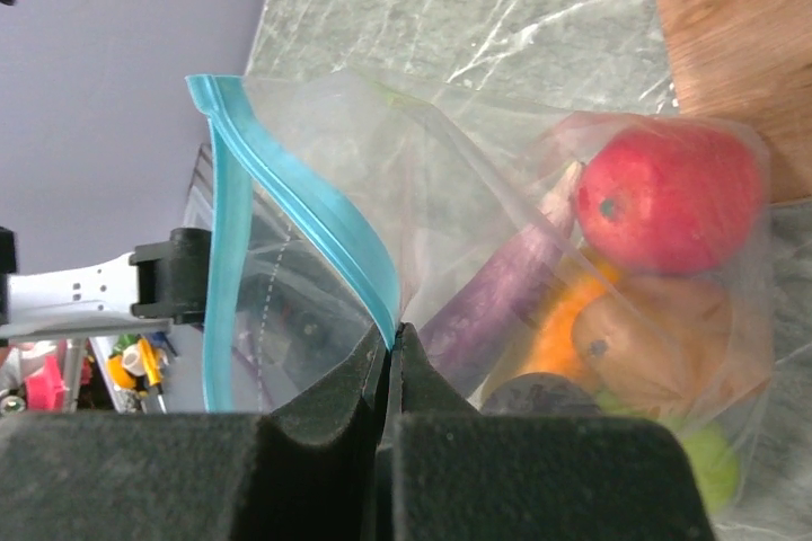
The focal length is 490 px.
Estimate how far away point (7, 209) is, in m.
0.604
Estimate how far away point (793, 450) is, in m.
0.235
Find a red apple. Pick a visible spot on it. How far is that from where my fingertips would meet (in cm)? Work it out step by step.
Where the fingertips would meet: pixel (393, 329), depth ≈ 14.9 cm
Red apple: pixel (671, 188), depth ≈ 21.7 cm
Ahead = object depth − fingertip depth = 21.7 − 14.9 = 6.8 cm
Right of the fingertips ≈ 12.2 cm
Down from the fingertips ≈ -5.4 cm
Straight-line distance = √(ahead² + right² + down²) = √(6.8² + 12.2² + (-5.4)²) = 15.0 cm
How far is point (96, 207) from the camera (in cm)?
67.0
